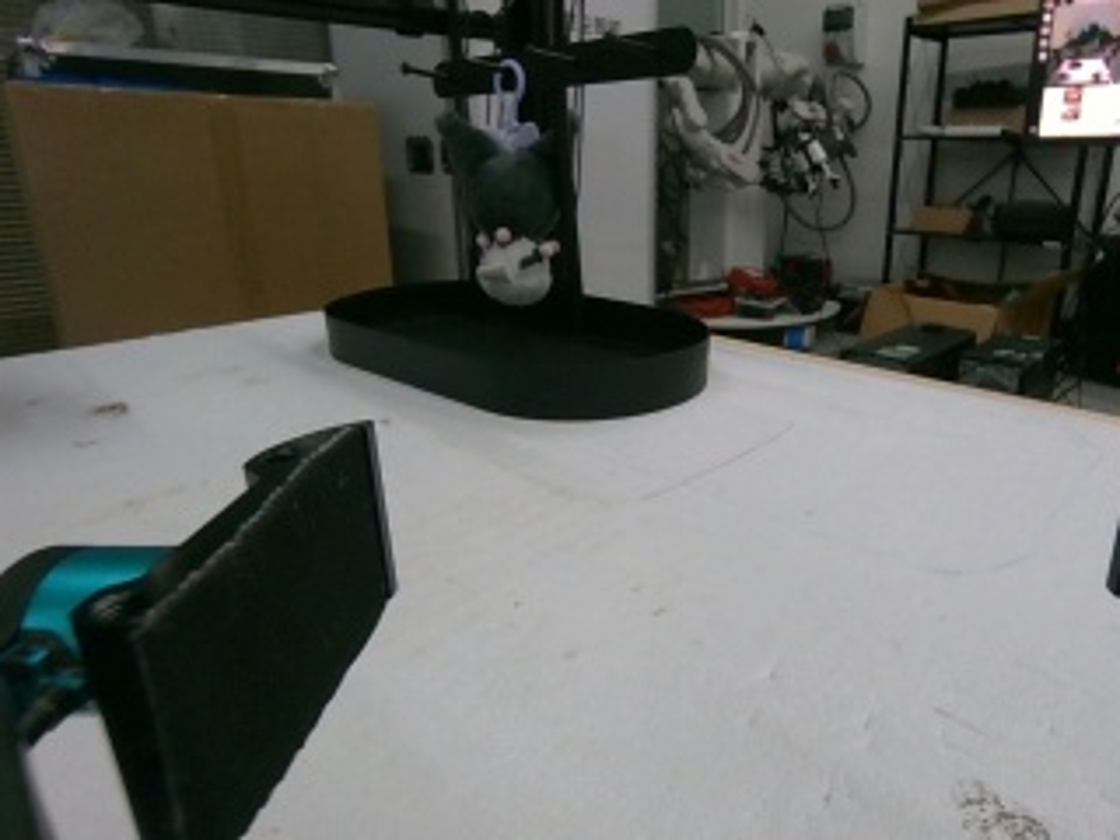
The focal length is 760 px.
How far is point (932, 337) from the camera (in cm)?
177.0
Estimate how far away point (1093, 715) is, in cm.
19.1
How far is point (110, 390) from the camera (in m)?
0.443
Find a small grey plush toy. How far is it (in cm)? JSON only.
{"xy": [512, 201], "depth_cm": 50.1}
